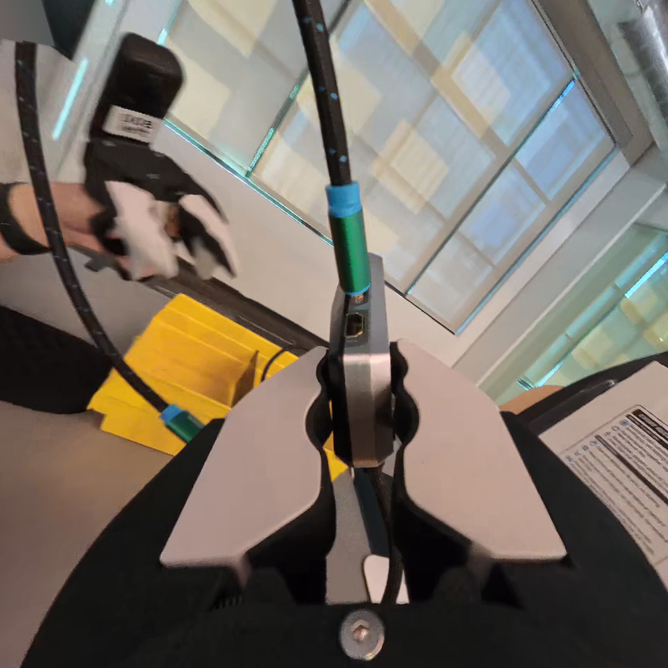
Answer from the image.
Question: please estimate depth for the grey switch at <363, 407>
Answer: Approx. 109 mm

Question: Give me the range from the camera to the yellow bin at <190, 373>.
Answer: Approx. 601 mm

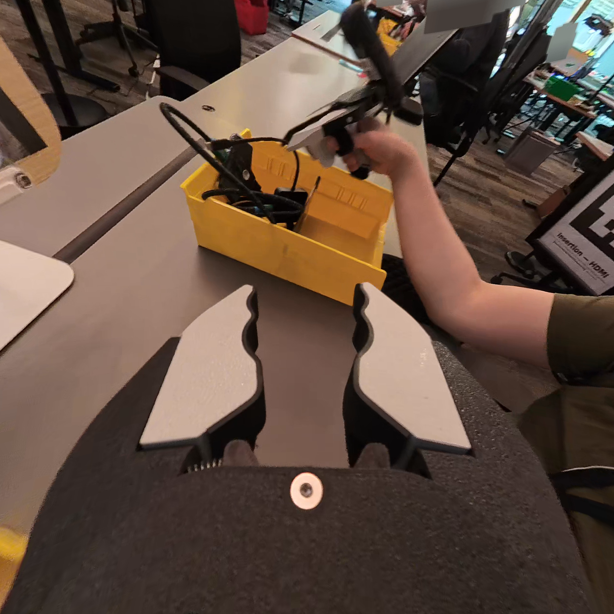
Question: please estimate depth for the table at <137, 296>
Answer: Approx. 340 mm

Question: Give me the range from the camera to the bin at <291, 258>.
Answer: Approx. 368 mm

